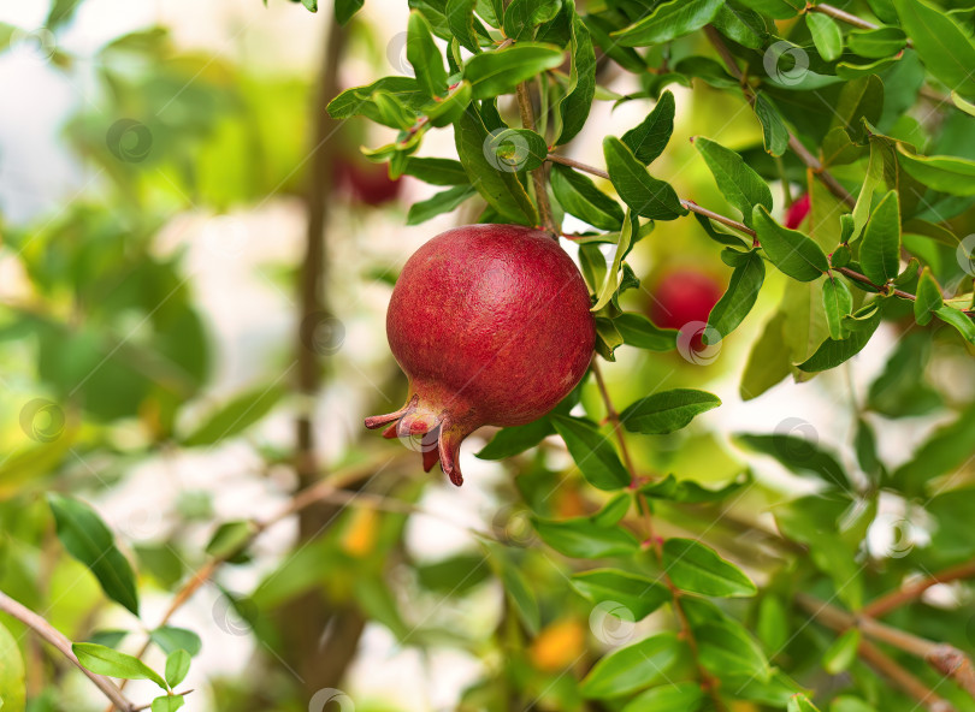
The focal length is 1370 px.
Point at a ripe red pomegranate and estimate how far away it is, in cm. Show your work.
Location: (484, 336)
Edges: (424, 468), (542, 232)
Size in the image = √((542 − 424)² + (468 − 232)²) = 264 px
True size ≈ 9.7 cm
Distance = focal length × true size ÷ size in the image = 1370 × 9.7 ÷ 264 = 50.3 cm
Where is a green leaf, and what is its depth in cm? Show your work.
Location: (578, 81)
Edges: (571, 140), (574, 4)
Size in the image = √((574 − 571)² + (140 − 4)²) = 136 px
True size ≈ 5.0 cm
Distance = focal length × true size ÷ size in the image = 1370 × 5.0 ÷ 136 = 50.4 cm
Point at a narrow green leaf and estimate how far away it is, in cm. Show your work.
Location: (94, 549)
Edges: (53, 492), (137, 615)
Size in the image = √((137 − 53)² + (615 − 492)²) = 149 px
True size ≈ 6.7 cm
Distance = focal length × true size ÷ size in the image = 1370 × 6.7 ÷ 149 = 61.6 cm
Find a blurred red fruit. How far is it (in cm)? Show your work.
Location: (684, 298)
Edges: (650, 314), (718, 283)
Size in the image = √((718 − 650)² + (314 − 283)²) = 75 px
True size ≈ 5.4 cm
Distance = focal length × true size ÷ size in the image = 1370 × 5.4 ÷ 75 = 98.6 cm
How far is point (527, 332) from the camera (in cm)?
49.4
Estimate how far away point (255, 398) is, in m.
0.87
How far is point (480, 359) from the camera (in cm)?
49.6
